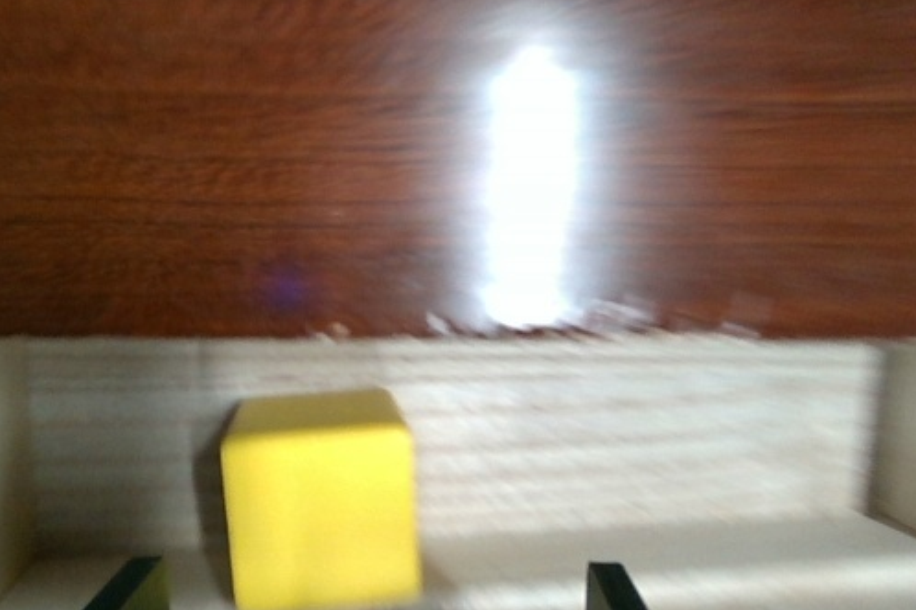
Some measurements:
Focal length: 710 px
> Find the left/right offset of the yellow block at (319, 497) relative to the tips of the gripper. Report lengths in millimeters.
19 mm left, more or less.
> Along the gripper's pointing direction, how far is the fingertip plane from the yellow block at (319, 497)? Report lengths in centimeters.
2.6 cm ahead.
